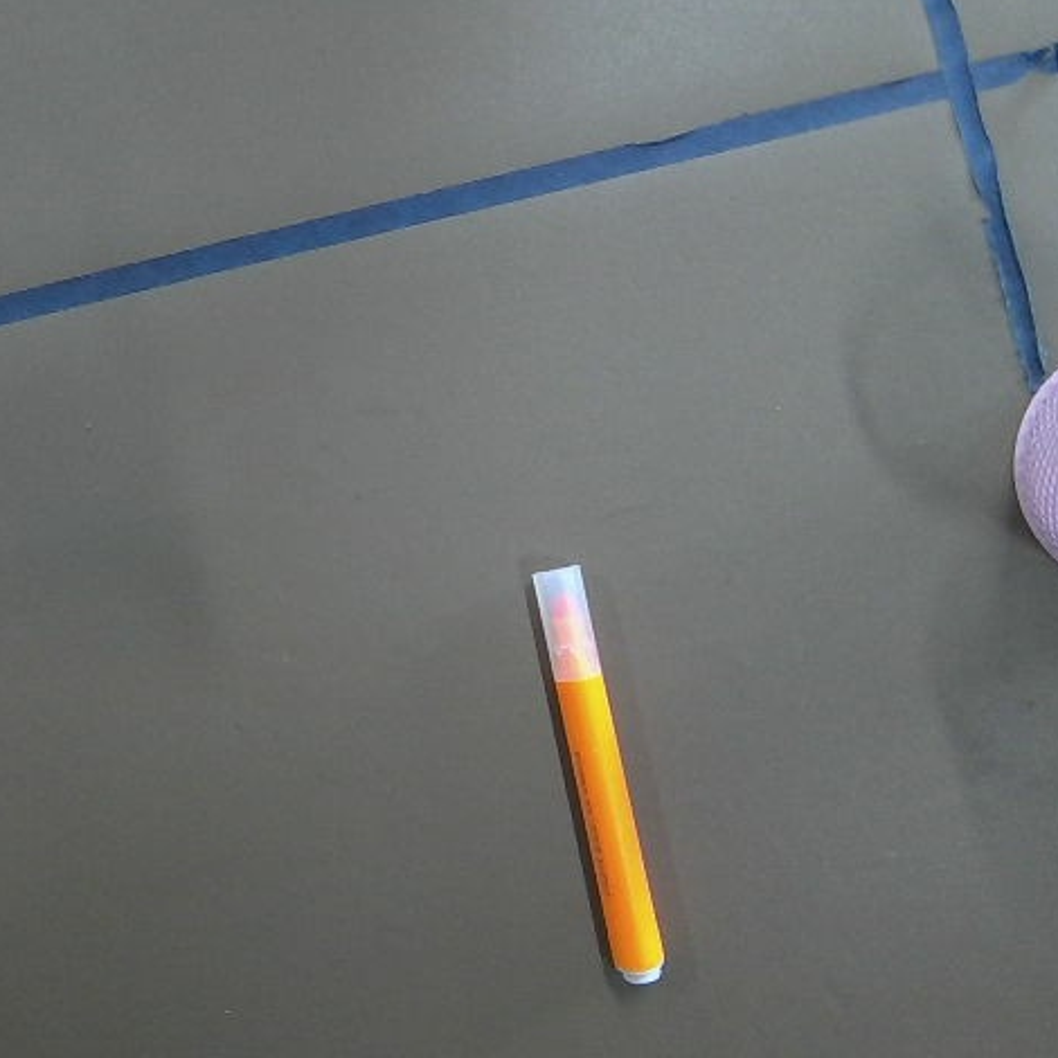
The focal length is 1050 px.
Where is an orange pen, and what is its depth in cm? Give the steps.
Pixel: (629, 917)
Opposite edges: (554, 569), (644, 983)
Span in pixels = sqrt((644 - 554)^2 + (983 - 569)^2) = 424 px
Physical span ≈ 13.2 cm
Distance = focal length * physical span / span in pixels = 1050 * 13.2 / 424 = 32.7 cm
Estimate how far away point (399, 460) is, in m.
0.349
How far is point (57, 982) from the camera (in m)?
0.345
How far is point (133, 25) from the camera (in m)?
0.359
